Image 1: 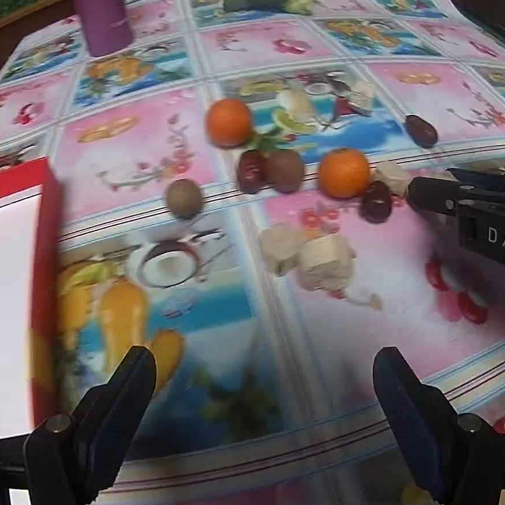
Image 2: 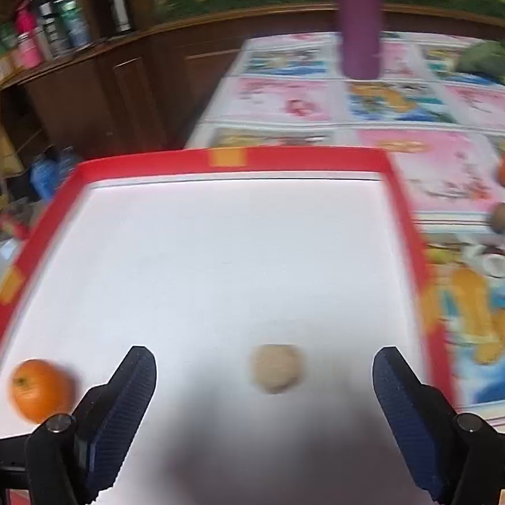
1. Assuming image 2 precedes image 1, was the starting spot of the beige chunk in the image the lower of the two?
Yes
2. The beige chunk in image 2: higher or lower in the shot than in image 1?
Lower
